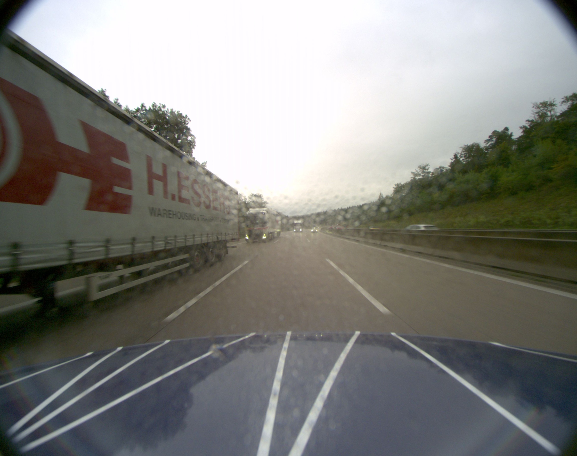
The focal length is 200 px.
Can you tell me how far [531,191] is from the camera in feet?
103

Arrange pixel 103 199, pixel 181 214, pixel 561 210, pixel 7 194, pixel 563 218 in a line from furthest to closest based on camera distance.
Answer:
pixel 561 210, pixel 563 218, pixel 181 214, pixel 103 199, pixel 7 194

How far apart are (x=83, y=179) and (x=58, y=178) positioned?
36 cm

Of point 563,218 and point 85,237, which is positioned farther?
point 563,218

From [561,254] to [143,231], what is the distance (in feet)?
33.3

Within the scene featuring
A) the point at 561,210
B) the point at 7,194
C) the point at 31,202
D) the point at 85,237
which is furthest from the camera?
the point at 561,210

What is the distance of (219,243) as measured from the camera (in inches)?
362

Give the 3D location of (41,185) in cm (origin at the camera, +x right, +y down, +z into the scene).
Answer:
(-334, -60, 273)

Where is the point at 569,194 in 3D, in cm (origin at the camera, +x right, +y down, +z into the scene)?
(3532, -456, 2560)

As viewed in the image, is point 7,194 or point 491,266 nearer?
point 7,194

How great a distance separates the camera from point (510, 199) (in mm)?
33233

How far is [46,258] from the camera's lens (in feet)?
8.91

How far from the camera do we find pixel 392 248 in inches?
539

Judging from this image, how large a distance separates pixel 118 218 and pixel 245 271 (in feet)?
15.4

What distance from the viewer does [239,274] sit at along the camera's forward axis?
7.44m

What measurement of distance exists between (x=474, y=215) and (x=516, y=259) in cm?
4015

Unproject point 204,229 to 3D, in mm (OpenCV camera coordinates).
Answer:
(-3252, -12, 7775)

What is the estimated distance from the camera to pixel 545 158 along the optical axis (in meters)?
40.9

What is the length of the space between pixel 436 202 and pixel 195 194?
6004 cm

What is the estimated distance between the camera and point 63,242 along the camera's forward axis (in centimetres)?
295

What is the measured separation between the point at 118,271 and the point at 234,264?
505cm

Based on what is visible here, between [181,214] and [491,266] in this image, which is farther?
[491,266]

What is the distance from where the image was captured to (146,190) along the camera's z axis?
4708mm
